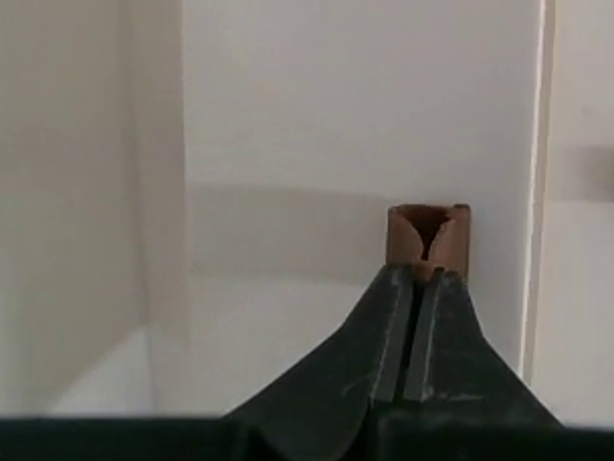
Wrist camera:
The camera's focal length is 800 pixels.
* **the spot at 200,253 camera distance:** 0.174 m.
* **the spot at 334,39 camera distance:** 0.154 m.
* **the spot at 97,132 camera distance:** 0.286 m.
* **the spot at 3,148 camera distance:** 0.238 m.
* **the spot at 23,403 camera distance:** 0.254 m.
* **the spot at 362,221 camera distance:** 0.162 m.
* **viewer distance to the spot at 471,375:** 0.091 m.
